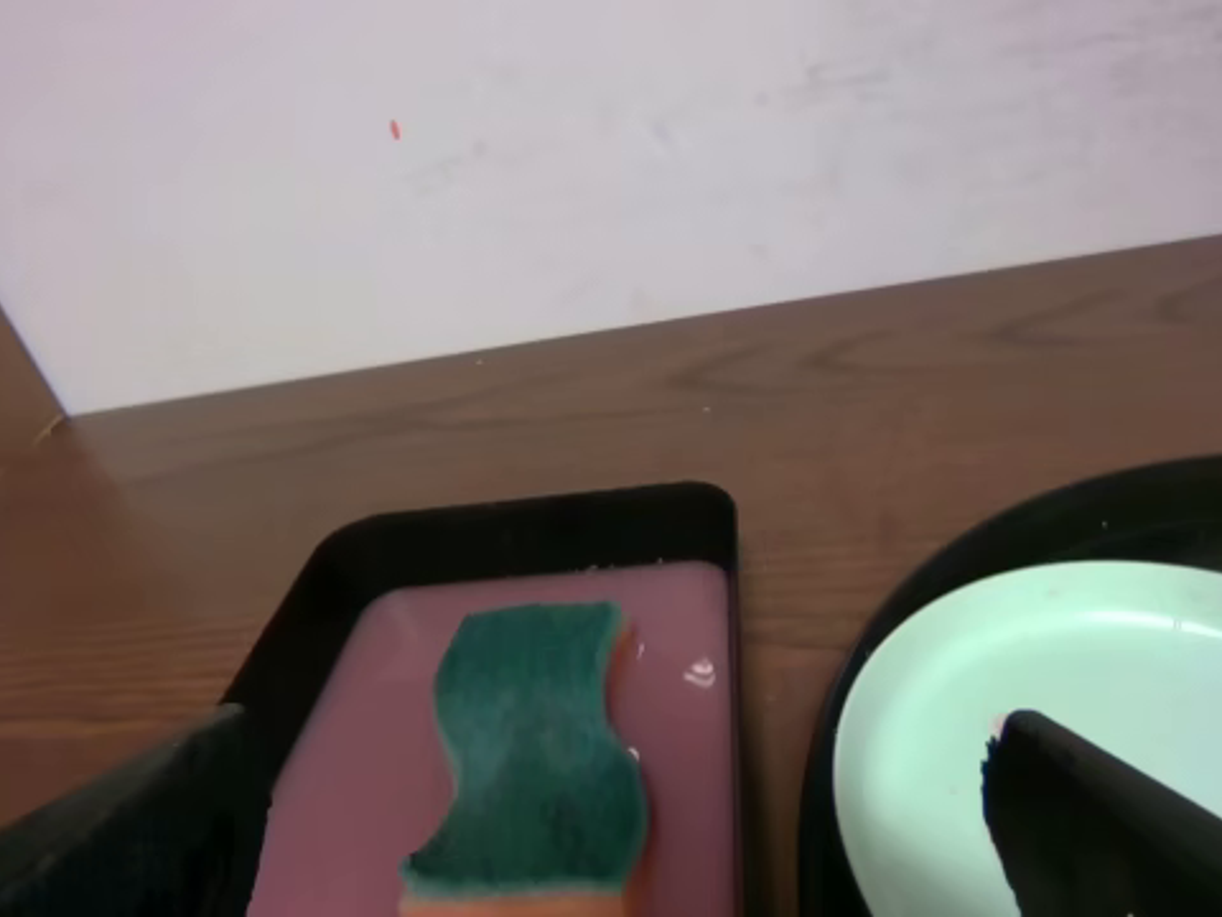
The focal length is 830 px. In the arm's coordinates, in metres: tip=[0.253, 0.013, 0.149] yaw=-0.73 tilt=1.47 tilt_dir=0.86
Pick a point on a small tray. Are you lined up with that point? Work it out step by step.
Small tray: at (1200, 510)
Going straight down, the gripper lands: below the image
Error right in the image ≈ 0.206 m
Error up in the image ≈ 0.206 m
Image right, in the arm's axes = (cos(yaw), sin(yaw)) = (cos(-0.73), sin(-0.73)) = (0.745, -0.667)
Image up, in the arm's axes = (-sin(yaw), cos(yaw)) = (0.667, 0.745)
Move = error right × image right + error up × image up = 0.206 × (0.745, -0.667) + 0.206 × (0.667, 0.745) = (0.291, 0.016) m
New position = tip + move = (0.253, 0.013) + (0.291, 0.016) = (0.544, 0.029) m
Length of the move = √(0.291² + 0.016²) = 0.291 m
Lined up (within 0.02 m)? 0.291 ≥ 0.02, so no
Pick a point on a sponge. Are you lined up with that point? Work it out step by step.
Sponge: at (533, 852)
Going straight down, the gripper lands: below the image
Error right in the image ≈ -0.051 m
Error up in the image ≈ 0.076 m
Image right, in the arm's axes = (cos(yaw), sin(yaw)) = (cos(-0.73), sin(-0.73)) = (0.745, -0.667)
Image up, in the arm's axes = (-sin(yaw), cos(yaw)) = (0.667, 0.745)
Move = error right × image right + error up × image up = -0.051 × (0.745, -0.667) + 0.076 × (0.667, 0.745) = (0.013, 0.091) m
New position = tip + move = (0.253, 0.013) + (0.013, 0.091) = (0.266, 0.104) m
Length of the move = √(0.013² + 0.091²) = 0.092 m
Lined up (within 0.02 m)? 0.092 ≥ 0.02, so no
